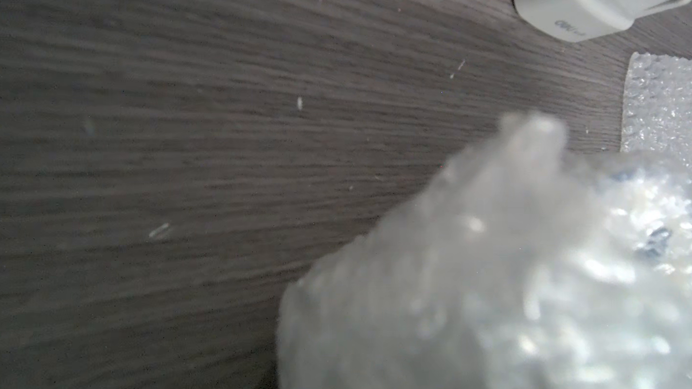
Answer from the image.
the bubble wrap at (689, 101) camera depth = 232mm.
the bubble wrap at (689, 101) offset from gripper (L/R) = 214mm to the right.
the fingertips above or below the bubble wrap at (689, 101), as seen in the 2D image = Below.
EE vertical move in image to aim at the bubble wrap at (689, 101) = Up.
